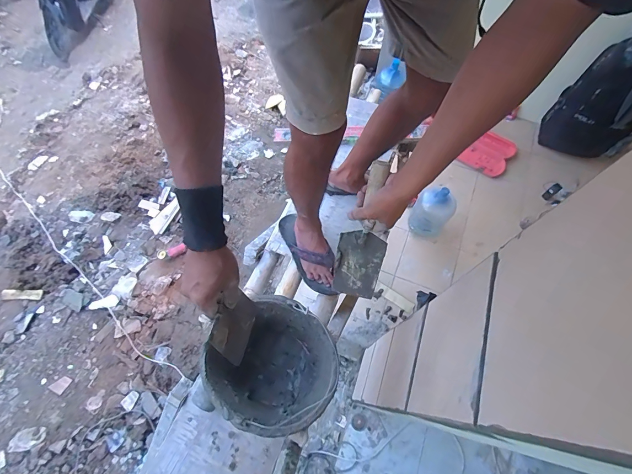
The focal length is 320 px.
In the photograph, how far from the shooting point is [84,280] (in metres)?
2.325

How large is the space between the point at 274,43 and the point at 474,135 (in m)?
0.300

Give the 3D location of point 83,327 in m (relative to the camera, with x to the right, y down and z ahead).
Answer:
(-1.606, 0.625, 2.178)

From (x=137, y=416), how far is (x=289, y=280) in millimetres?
1728

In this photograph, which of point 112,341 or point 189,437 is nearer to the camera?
point 189,437

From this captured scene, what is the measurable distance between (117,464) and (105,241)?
1.531 meters

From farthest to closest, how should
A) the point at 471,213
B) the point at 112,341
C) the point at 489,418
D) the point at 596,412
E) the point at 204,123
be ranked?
the point at 471,213 → the point at 112,341 → the point at 489,418 → the point at 204,123 → the point at 596,412

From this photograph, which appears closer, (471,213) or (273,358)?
(273,358)

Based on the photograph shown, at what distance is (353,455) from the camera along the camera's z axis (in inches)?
72.79

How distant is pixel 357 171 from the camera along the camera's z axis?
0.936 metres

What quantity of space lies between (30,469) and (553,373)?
263.8 cm

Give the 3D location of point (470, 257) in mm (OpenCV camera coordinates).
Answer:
(1157, 153, 2359)

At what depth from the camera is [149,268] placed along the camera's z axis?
235.2 cm

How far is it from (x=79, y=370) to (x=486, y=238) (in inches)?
117.94

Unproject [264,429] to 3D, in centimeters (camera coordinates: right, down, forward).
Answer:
(-9.8, 36.7, 60.1)

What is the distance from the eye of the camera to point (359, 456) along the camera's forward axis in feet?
6.057

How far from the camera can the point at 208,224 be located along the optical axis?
0.443 m

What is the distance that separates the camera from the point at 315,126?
497 millimetres

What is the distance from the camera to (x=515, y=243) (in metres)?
0.543

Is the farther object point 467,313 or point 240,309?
point 467,313

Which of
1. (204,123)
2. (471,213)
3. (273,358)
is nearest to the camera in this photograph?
(204,123)

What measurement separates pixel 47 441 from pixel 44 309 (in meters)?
0.847

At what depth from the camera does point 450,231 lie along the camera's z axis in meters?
2.506
